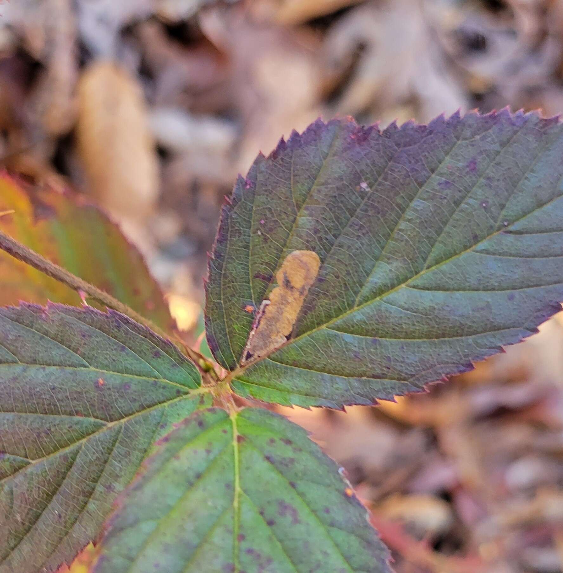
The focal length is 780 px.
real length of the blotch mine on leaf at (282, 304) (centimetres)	1.7
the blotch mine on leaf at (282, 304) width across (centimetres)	0.4
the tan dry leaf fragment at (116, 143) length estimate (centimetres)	4.4
